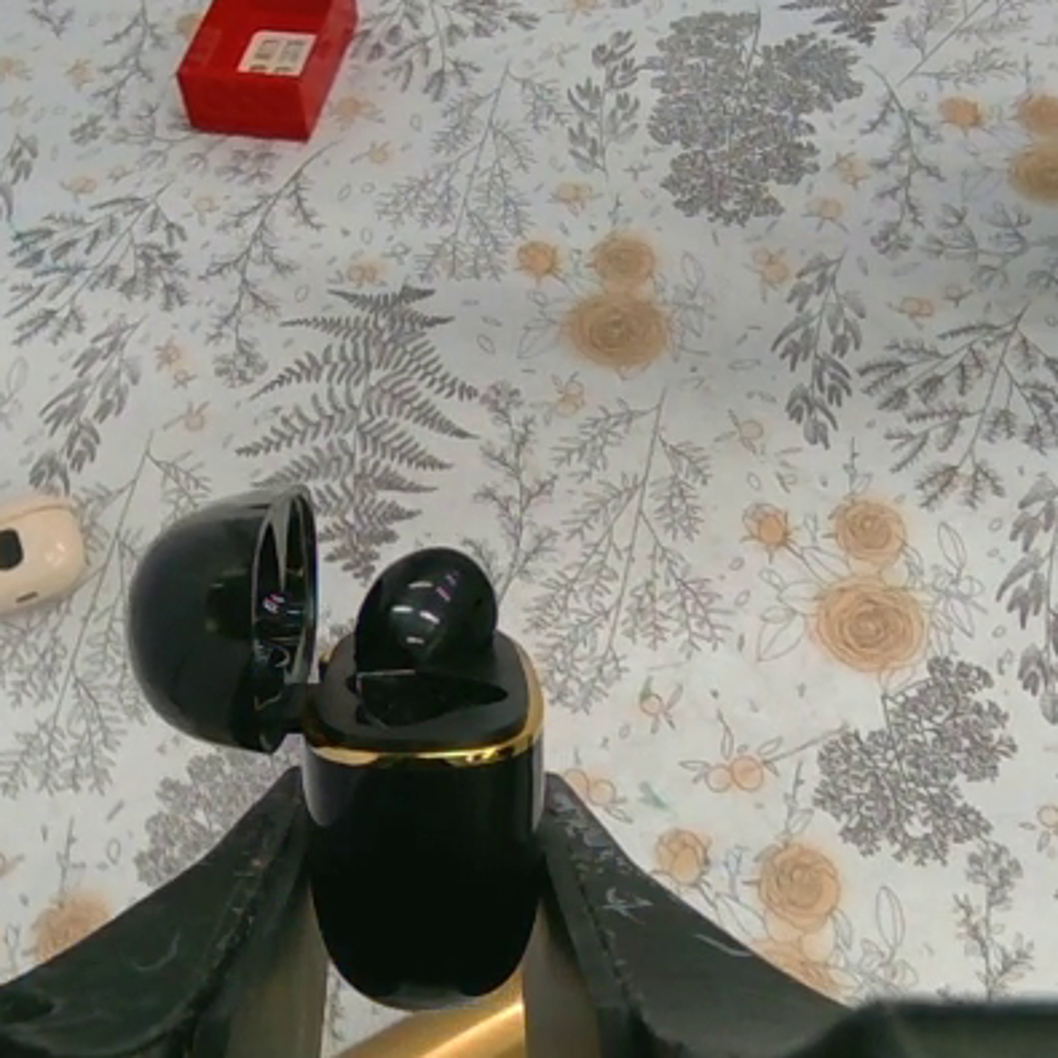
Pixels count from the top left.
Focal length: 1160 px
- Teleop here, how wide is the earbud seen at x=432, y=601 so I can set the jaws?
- 0.013 meters.
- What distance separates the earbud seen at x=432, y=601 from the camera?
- 0.104 meters.
